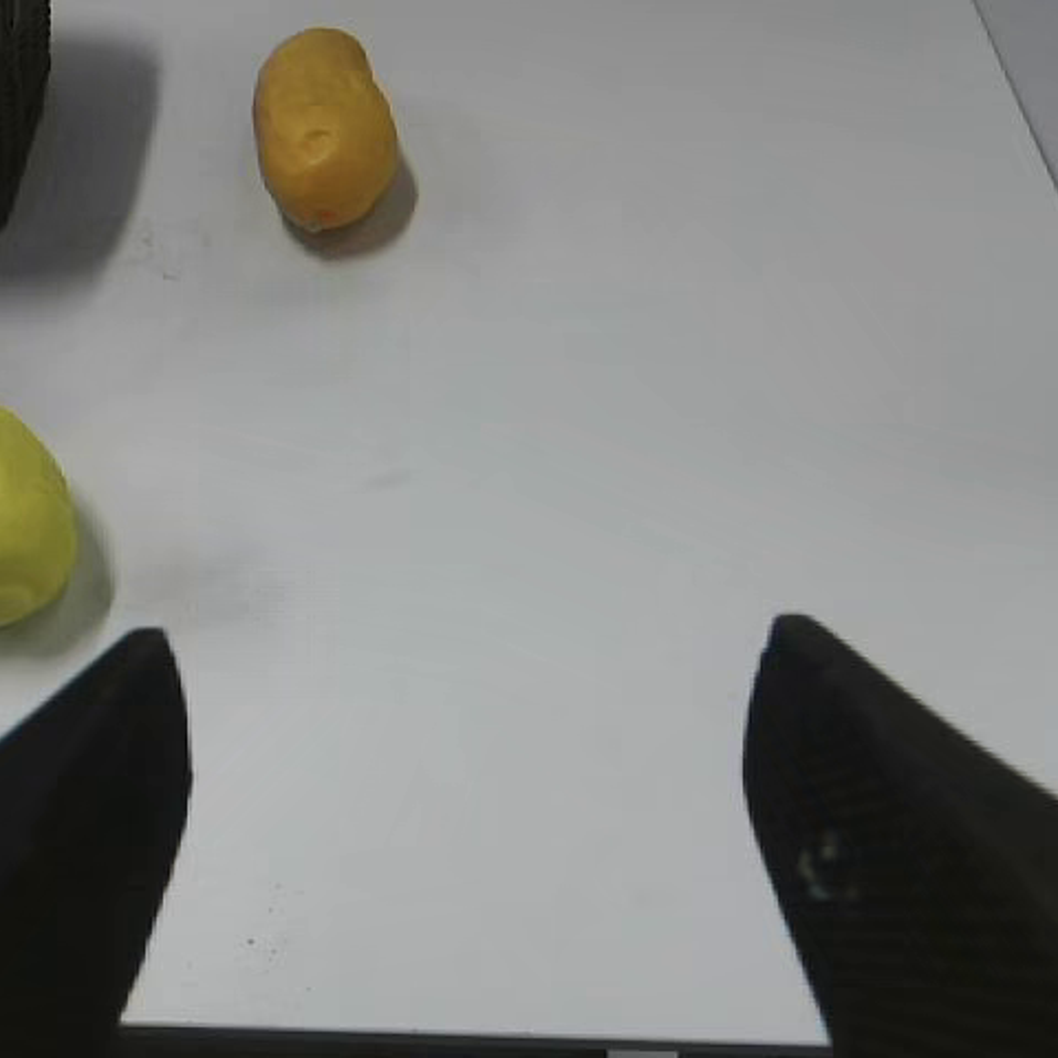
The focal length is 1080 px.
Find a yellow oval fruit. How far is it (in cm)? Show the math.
Pixel: (327, 133)
Opposite edges: (259, 147), (388, 109)
Apparent size = sqrt((388 - 259)^2 + (147 - 109)^2) = 134 px
True size ≈ 6.1 cm
Depth = focal length * true size / apparent size = 1080 * 6.1 / 134 = 49.2 cm
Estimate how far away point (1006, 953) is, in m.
0.069
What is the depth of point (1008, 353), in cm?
44.8
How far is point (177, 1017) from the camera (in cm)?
30.5
